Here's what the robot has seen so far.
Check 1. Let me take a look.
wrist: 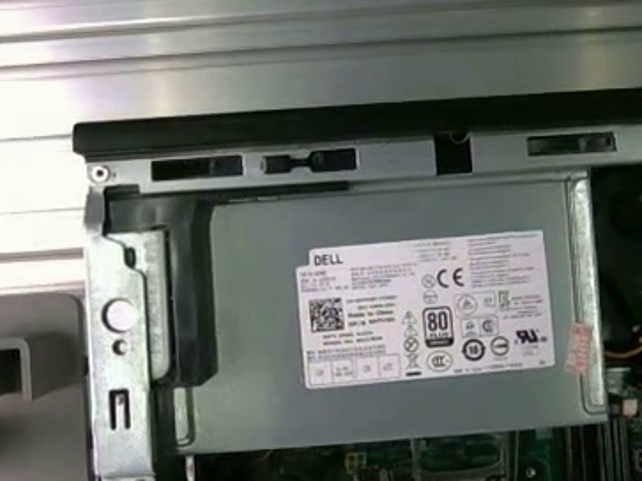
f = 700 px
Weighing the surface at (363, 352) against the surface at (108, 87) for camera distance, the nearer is the surface at (363, 352).
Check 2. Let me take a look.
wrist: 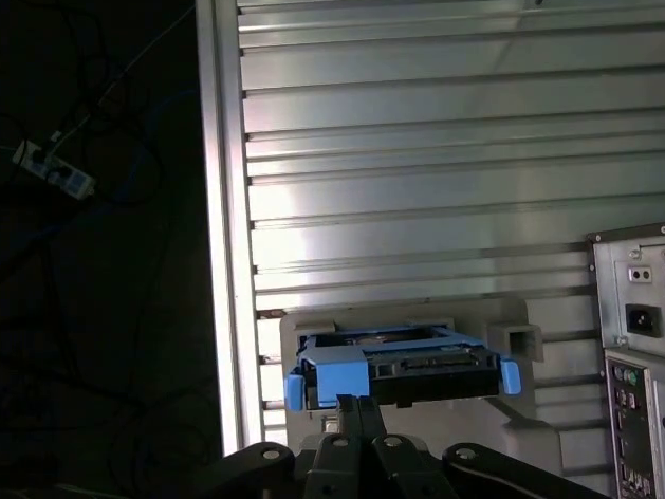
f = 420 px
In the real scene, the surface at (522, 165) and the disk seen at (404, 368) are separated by 0.255 m, point to point.
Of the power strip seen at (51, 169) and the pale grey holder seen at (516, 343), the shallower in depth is the pale grey holder.
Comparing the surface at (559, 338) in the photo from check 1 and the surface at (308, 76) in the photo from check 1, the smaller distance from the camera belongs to the surface at (559, 338) in the photo from check 1.
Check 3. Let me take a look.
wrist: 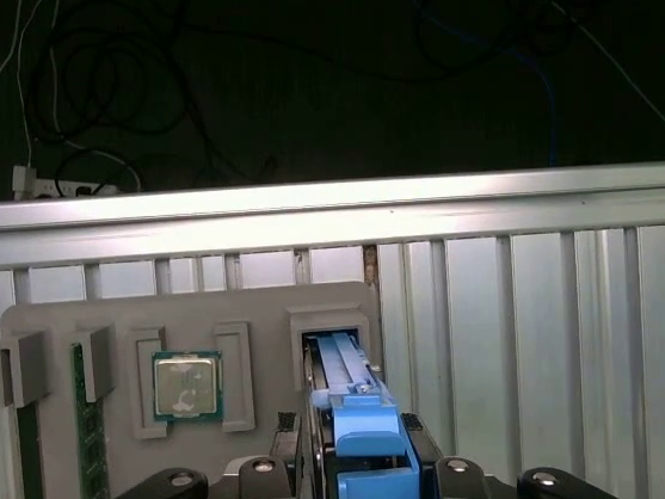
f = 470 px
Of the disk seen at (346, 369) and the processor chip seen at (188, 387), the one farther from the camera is the processor chip.
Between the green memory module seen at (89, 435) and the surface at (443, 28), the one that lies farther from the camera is the surface at (443, 28).
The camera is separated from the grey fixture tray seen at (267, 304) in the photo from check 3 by 0.264 m.
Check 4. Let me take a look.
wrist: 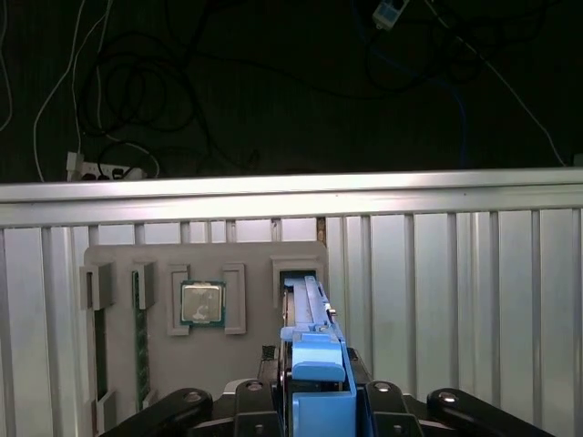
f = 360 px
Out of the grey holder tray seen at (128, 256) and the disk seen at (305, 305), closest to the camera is the disk.
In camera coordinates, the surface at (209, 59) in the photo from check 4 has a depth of 1.129 m.
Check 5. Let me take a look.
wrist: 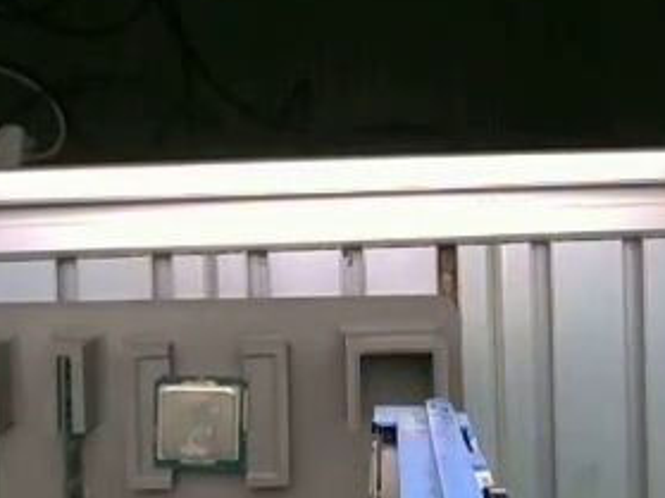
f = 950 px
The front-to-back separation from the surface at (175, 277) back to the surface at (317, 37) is 0.837 m.
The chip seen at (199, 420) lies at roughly 0.381 m from the camera.
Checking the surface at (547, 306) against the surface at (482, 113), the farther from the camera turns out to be the surface at (482, 113).
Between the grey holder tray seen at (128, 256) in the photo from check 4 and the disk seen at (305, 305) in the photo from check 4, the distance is 0.185 m.
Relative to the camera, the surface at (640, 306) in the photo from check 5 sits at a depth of 0.400 m.
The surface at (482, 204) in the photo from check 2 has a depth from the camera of 0.378 m.
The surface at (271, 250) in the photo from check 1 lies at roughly 0.216 m from the camera.
